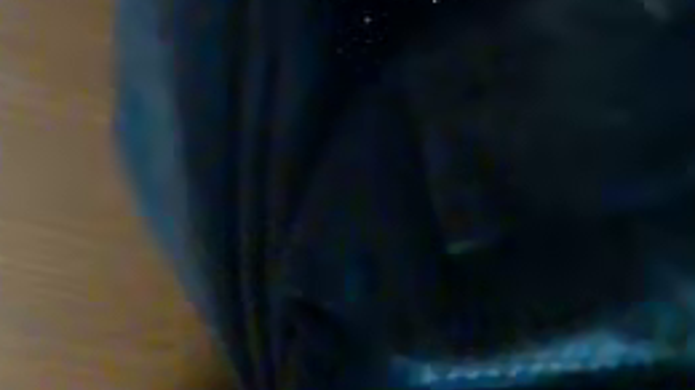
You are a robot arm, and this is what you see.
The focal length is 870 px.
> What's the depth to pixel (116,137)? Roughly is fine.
about 5 inches
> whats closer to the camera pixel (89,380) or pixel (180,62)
pixel (180,62)
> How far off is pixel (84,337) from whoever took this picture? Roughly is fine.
about 5 inches
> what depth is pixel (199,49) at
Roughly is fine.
about 5 inches
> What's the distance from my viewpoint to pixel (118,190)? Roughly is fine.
about 5 inches
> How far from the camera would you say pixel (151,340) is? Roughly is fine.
about 5 inches
